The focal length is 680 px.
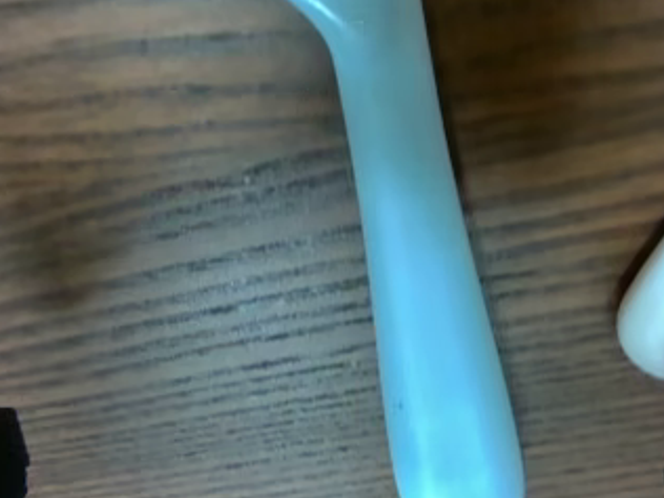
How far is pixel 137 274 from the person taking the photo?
10.7 cm

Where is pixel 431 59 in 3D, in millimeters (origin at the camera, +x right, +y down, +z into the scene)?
(13, -25, 88)

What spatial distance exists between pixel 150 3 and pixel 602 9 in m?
0.057

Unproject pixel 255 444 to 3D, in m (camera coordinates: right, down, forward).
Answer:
(-0.014, 0.035, 0.125)

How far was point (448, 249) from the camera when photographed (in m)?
0.096

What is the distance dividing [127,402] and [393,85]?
7.4cm

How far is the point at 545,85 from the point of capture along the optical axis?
3.51 inches

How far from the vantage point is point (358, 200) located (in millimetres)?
99

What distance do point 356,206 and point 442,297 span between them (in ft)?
0.059

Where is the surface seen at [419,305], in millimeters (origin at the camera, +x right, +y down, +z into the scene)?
(13, 8, 99)

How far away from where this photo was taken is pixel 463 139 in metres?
0.094

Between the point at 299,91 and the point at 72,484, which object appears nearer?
the point at 299,91

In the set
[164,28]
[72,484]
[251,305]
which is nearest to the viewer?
[164,28]

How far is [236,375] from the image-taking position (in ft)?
0.384

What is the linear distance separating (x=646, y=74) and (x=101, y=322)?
0.293 feet

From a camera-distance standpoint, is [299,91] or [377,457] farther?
[377,457]

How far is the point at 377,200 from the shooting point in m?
0.093

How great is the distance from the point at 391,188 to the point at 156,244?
0.037m

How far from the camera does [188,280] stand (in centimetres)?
10.7

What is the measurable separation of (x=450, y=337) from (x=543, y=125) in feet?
0.110

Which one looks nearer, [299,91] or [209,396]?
[299,91]

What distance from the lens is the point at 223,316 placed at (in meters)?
0.110

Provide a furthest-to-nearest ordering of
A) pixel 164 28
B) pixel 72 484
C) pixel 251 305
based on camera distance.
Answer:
pixel 72 484, pixel 251 305, pixel 164 28
